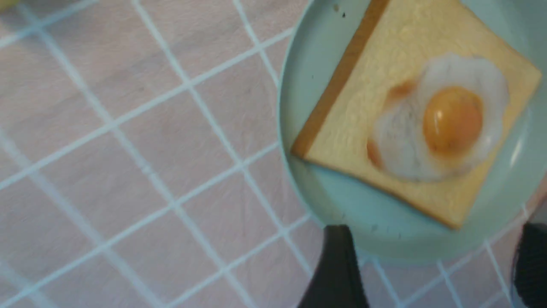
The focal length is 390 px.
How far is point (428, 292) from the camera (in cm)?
27.1
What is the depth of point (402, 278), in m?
0.26
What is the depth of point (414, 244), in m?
0.24
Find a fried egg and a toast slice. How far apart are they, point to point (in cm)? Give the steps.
Fried egg: pixel (437, 129), depth ≈ 19.2 cm
Toast slice: pixel (411, 30), depth ≈ 18.9 cm
Difference across the image ≈ 5.0 cm
Depth difference = 19.2 − 18.9 = 0.3 cm
Straight-line distance = √(difference across the image² + depth difference²) = √(5.0² + 0.3²) = 5.0 cm
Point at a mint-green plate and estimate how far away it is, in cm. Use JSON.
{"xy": [398, 235], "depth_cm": 24.2}
